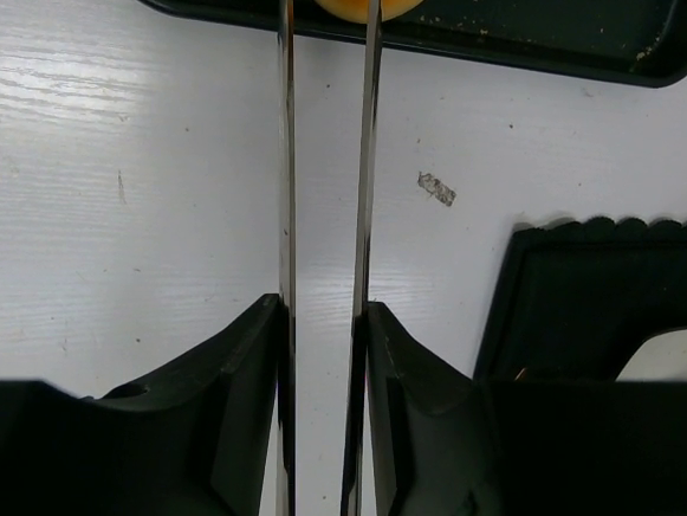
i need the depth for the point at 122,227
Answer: The camera is 23.2cm from the point at 122,227.
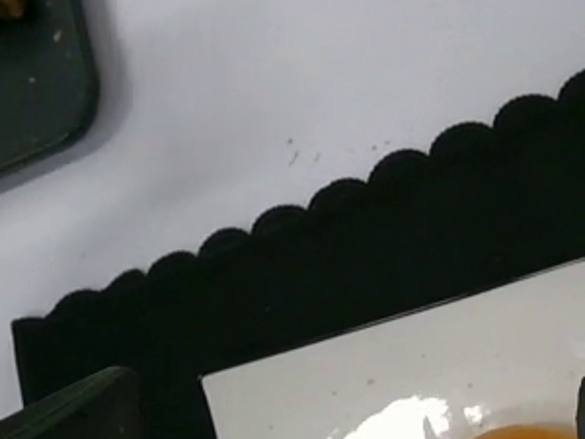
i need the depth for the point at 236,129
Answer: The camera is 48.2cm from the point at 236,129.
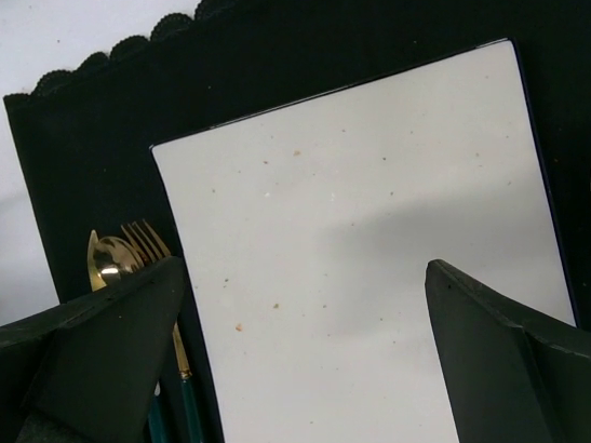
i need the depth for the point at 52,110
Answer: The camera is 31.3cm from the point at 52,110.
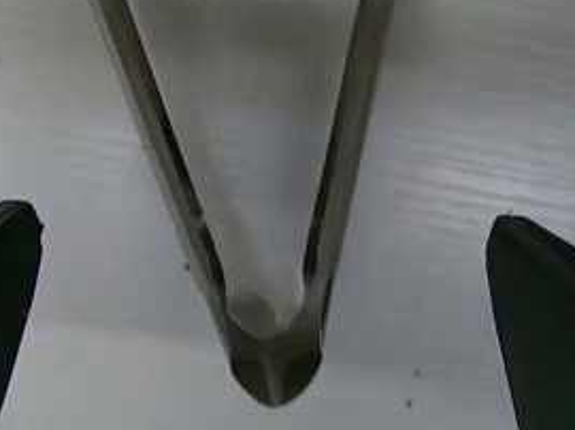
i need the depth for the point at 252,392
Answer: The camera is 21.9cm from the point at 252,392.
